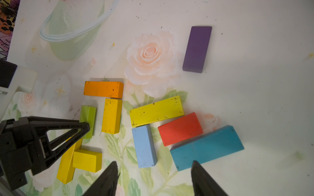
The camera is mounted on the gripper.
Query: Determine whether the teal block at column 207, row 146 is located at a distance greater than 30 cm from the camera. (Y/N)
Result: N
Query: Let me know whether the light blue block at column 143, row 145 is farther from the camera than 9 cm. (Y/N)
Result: Y
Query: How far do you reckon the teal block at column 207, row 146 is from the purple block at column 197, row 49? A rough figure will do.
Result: Estimated: 13 cm.
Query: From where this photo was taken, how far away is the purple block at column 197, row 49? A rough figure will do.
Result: Roughly 16 cm.
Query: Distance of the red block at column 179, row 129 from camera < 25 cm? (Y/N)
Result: Y
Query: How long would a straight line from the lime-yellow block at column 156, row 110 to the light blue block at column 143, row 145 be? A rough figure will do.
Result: Best guess: 6 cm.
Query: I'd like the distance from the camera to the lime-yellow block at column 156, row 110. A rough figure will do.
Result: Looks like 17 cm.
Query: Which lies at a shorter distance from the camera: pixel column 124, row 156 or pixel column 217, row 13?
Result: Looks like pixel column 217, row 13.
